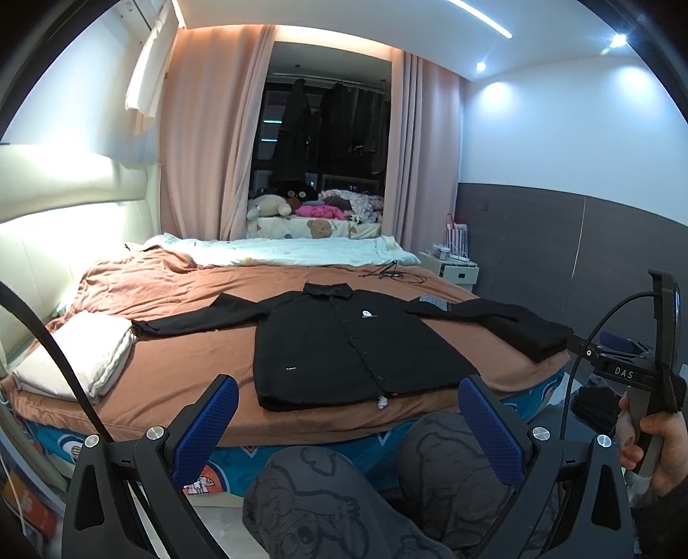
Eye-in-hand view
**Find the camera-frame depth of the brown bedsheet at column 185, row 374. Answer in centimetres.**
46.8 centimetres from the camera.

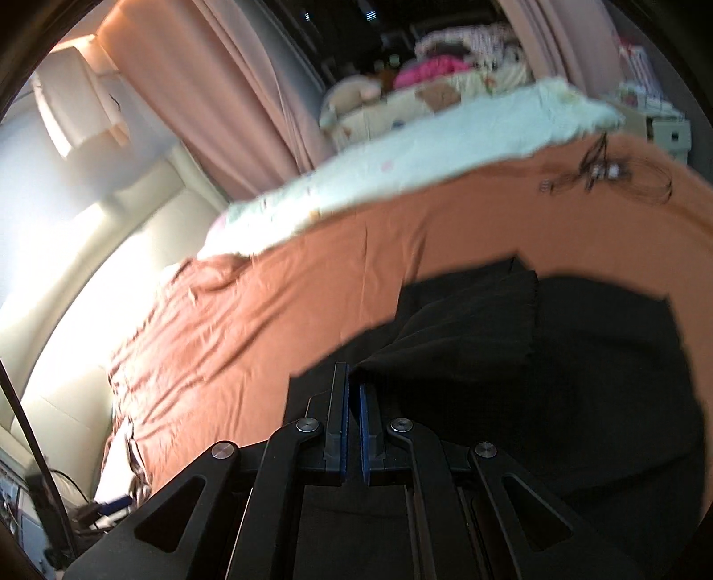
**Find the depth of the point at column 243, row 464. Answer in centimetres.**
6.6 centimetres from the camera.

